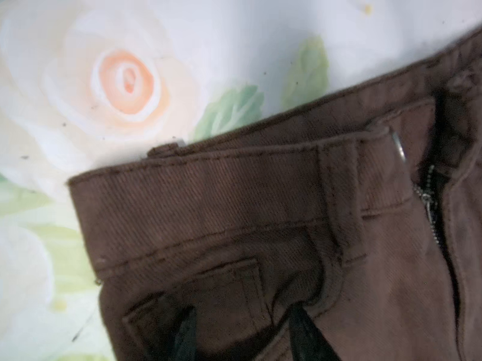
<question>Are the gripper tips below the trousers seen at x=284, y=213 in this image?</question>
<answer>Yes.</answer>
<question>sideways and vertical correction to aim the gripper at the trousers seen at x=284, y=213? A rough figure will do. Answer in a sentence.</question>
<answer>Move the gripper 2 cm right and 4 cm up.</answer>
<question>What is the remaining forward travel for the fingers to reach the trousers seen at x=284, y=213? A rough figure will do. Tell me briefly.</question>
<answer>Approximately 2 cm.</answer>
